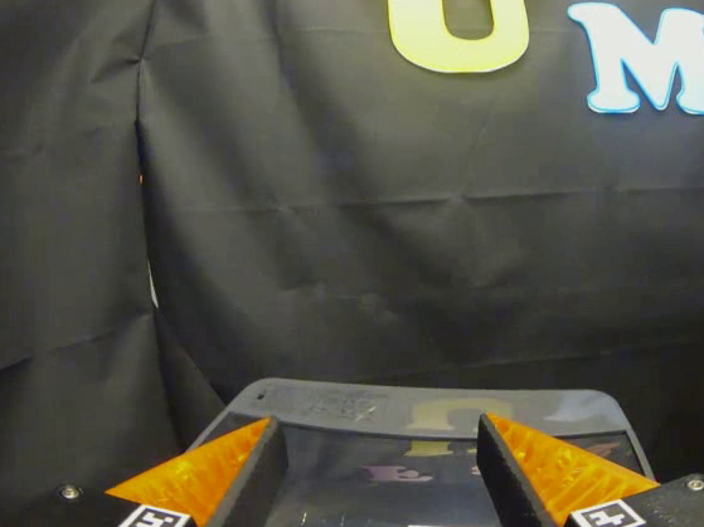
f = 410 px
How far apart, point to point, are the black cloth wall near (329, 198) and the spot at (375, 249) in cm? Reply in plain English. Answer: roughly 14.1 cm
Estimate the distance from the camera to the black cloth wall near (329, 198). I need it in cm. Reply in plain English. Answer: Maybe 75.2 cm.
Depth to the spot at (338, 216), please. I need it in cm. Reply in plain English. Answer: Depth: 75.9 cm.
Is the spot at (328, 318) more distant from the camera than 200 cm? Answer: no
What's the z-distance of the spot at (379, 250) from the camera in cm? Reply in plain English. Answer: The spot at (379, 250) sits about 77.6 cm away.
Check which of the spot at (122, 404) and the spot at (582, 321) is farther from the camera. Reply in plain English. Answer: Probably the spot at (582, 321).
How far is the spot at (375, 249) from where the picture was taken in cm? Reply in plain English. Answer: Somewhere near 77.5 cm.
